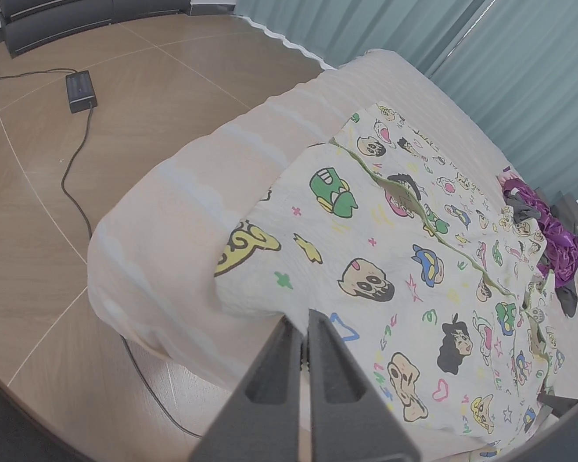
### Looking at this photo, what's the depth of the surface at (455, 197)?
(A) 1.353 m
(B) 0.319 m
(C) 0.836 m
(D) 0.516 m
B

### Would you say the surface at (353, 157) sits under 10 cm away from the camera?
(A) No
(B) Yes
A

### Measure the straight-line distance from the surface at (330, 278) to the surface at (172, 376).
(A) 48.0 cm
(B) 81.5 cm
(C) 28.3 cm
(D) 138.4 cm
A

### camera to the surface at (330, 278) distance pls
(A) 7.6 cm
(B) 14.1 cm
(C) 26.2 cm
B

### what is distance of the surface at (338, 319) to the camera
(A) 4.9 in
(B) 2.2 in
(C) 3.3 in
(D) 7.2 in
A

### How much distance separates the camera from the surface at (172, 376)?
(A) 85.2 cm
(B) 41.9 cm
B

